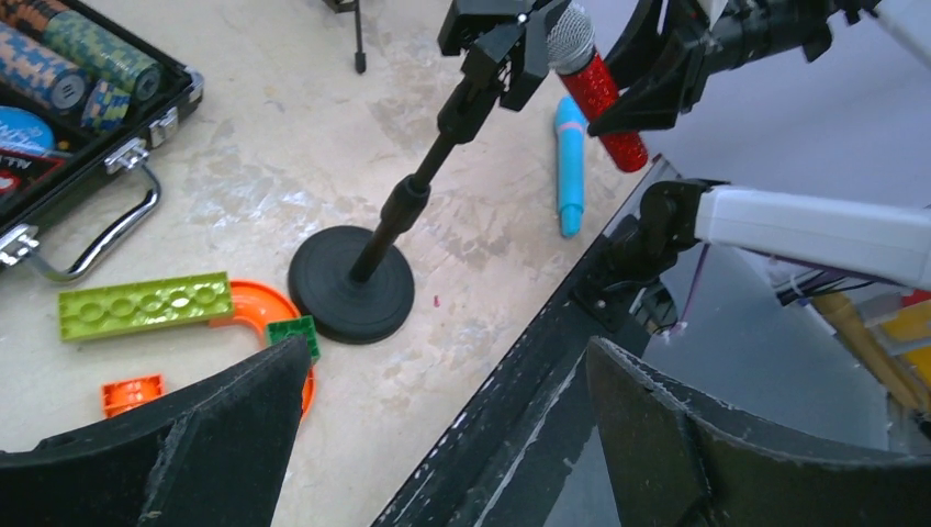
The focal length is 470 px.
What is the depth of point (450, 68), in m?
0.63
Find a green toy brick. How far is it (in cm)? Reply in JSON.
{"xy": [131, 307], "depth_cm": 30.8}
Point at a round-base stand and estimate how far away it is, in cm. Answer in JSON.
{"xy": [360, 310], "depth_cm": 39.4}
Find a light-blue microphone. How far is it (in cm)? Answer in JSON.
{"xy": [570, 194], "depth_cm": 59.0}
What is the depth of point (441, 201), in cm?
51.3
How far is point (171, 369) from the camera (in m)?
0.32
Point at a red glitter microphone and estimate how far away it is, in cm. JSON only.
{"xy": [576, 63], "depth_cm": 39.0}
